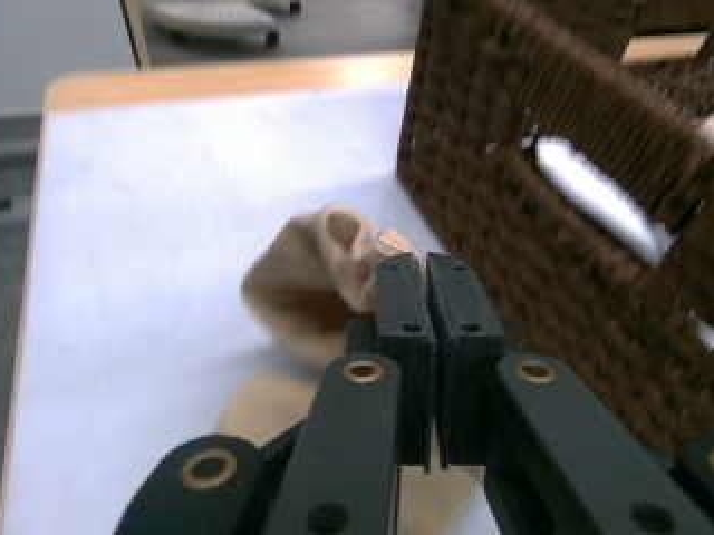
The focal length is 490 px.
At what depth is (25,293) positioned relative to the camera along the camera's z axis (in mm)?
225

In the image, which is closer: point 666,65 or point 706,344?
point 706,344

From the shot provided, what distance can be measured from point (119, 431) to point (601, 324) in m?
0.18

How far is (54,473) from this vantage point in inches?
6.81

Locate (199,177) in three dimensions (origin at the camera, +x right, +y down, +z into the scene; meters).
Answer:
(-0.094, -0.054, 0.293)

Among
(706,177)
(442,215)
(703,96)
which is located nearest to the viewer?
(706,177)

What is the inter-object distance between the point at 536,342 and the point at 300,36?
77.67 inches

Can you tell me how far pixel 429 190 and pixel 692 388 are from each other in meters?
0.16

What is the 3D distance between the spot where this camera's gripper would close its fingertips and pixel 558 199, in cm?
10.1

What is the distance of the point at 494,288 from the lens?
0.750 ft

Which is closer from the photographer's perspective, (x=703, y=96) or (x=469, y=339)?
(x=469, y=339)

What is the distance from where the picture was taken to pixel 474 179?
0.23 m

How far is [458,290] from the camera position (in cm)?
9.2

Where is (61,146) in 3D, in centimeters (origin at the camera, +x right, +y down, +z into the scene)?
(-18.3, -7.5, 30.4)

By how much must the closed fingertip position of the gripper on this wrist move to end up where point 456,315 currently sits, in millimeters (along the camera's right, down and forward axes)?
(4, 1, -30)

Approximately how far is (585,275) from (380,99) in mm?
253

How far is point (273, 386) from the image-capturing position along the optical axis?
19.6 centimetres

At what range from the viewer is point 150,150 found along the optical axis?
308 millimetres

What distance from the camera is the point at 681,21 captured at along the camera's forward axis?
0.987ft

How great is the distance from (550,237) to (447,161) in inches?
3.10

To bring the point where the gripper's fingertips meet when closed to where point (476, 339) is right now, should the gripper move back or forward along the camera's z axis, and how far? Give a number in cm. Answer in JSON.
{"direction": "back", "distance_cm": 3.6}

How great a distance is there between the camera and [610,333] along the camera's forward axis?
170 mm

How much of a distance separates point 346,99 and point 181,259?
19.7cm

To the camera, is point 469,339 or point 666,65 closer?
point 469,339

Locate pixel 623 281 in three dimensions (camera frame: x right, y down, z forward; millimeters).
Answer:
(89, 5, 159)

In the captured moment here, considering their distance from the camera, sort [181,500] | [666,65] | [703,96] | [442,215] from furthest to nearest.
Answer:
[703,96] > [666,65] > [442,215] > [181,500]

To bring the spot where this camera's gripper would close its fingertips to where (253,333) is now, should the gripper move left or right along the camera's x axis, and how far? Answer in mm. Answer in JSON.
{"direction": "left", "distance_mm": 59}
